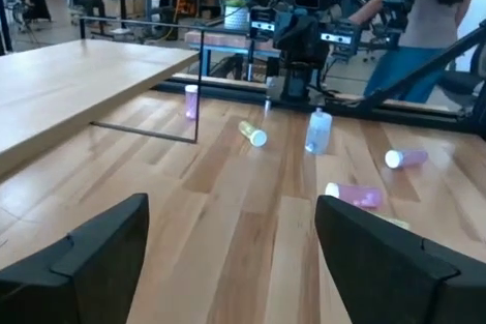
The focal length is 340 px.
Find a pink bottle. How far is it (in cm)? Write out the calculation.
Position in the image: (359, 196)
Endpoints: (324, 193), (382, 199)
Apparent span = √((382 - 324)² + (199 - 193)²) = 58 px
True span ≈ 7.1 cm
Distance from the camera = focal length · true span / apparent span = 340 · 7.1 / 58 = 41.6 cm
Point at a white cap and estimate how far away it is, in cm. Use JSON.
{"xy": [394, 156], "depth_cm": 49.8}
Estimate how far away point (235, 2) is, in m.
1.961
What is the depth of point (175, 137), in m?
0.557
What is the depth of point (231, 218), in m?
0.371
